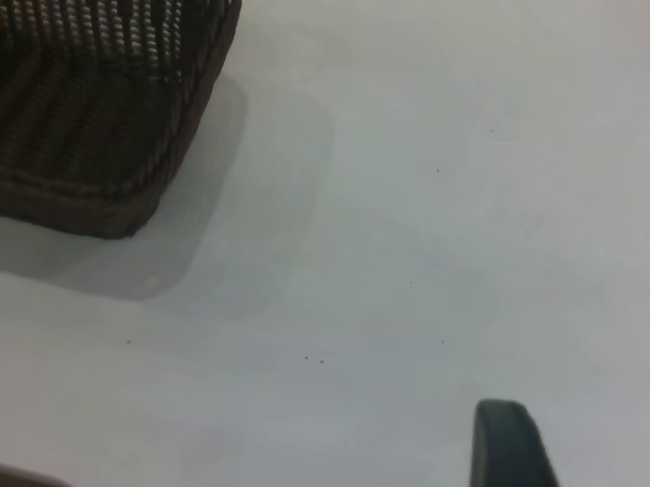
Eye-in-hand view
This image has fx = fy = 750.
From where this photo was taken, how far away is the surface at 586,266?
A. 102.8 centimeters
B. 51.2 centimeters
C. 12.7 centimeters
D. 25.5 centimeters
B.
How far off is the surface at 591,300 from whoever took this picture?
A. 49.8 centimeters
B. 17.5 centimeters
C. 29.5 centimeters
A.
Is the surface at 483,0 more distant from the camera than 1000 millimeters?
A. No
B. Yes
A.
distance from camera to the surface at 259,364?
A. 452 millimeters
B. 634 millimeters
A.
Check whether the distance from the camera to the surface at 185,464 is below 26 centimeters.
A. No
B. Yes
A.
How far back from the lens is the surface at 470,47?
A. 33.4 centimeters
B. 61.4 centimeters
B.
